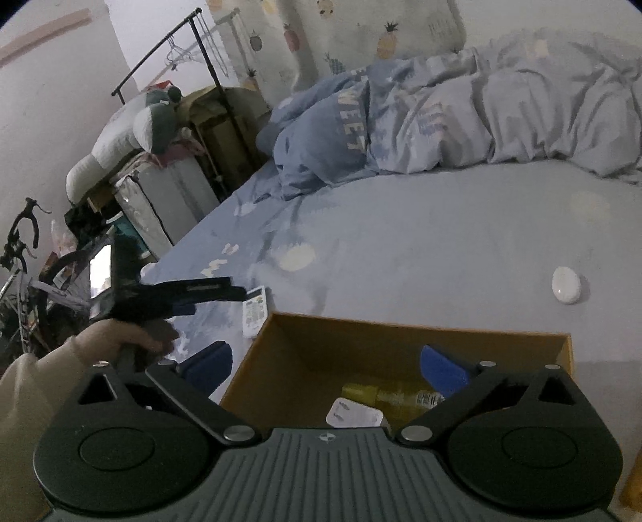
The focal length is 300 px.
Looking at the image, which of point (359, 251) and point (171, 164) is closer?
point (359, 251)

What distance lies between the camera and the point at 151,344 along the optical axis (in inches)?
9.90

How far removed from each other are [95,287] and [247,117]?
1.49m

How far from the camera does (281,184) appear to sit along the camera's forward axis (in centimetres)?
92.4

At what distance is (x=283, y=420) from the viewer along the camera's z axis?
0.33 metres

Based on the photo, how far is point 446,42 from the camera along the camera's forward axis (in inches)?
33.18

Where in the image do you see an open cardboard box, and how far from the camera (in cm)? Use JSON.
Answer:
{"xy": [401, 327], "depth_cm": 25.1}

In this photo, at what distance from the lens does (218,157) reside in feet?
4.55

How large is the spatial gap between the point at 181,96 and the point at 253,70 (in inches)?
15.79

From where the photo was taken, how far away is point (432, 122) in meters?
0.65

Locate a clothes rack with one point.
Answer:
(201, 52)

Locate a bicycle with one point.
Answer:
[20,249]

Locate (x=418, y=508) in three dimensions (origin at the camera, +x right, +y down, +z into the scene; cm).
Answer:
(1.4, 3.7, 3.5)

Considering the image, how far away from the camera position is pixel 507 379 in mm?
77

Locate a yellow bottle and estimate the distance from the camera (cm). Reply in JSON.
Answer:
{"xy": [385, 396], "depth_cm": 29.6}

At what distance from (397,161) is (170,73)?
1.69m

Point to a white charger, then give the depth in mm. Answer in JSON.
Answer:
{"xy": [355, 414], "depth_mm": 266}

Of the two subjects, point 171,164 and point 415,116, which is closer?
point 415,116

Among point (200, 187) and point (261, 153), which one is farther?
point (261, 153)

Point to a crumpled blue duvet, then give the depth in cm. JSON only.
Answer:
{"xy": [462, 121], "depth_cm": 63.3}

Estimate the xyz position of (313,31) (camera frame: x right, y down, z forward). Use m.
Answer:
(-0.074, -1.103, 1.022)

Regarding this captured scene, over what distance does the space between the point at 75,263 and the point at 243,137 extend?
1124 mm

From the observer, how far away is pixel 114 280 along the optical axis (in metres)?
0.23
